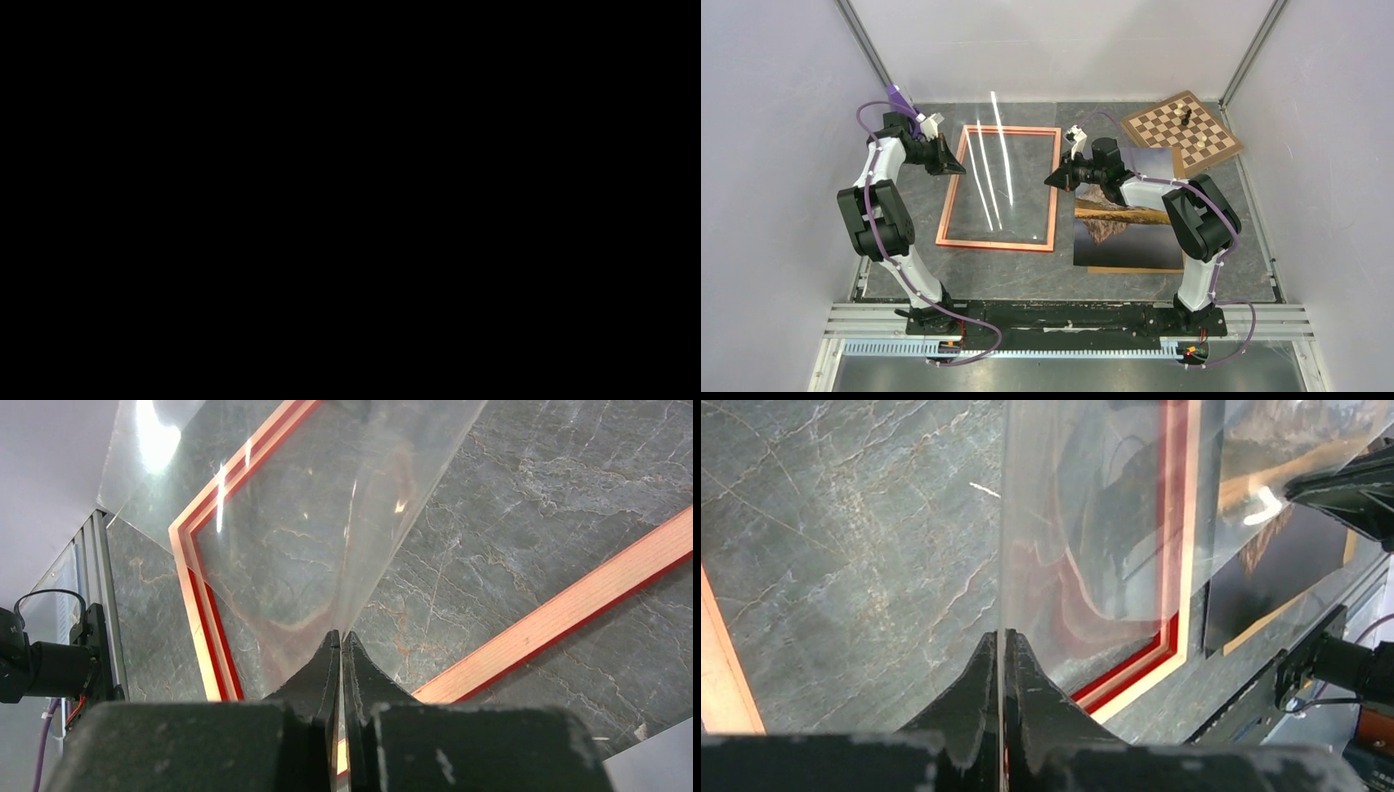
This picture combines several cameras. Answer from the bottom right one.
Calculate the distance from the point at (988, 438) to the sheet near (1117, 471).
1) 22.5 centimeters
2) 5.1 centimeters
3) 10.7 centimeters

3) 10.7 centimeters

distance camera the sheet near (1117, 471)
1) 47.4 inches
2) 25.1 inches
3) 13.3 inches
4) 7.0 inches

3) 13.3 inches

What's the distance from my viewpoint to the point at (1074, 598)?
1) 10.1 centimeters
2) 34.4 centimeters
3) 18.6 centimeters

2) 34.4 centimeters

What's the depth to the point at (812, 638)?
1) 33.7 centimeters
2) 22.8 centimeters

2) 22.8 centimeters

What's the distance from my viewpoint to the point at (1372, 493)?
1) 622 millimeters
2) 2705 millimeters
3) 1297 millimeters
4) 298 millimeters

4) 298 millimeters

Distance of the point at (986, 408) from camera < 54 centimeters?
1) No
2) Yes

2) Yes

